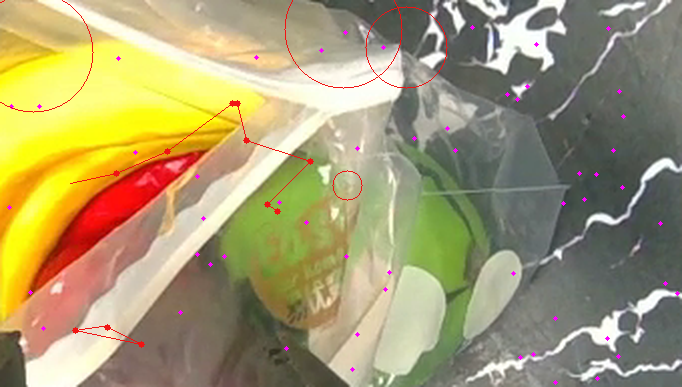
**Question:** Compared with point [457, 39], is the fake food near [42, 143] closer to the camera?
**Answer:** yes

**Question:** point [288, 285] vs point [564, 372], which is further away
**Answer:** point [564, 372]

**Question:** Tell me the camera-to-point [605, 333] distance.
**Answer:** about 0.301 m

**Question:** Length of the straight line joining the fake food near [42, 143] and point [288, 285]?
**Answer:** about 0.090 m

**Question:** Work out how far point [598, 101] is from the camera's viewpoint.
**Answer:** about 0.297 m

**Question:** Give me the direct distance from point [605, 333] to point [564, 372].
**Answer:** about 0.018 m

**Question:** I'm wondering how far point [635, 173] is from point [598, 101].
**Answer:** about 0.025 m

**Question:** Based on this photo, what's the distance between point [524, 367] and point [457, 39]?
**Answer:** about 0.113 m

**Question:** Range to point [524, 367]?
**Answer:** about 0.310 m

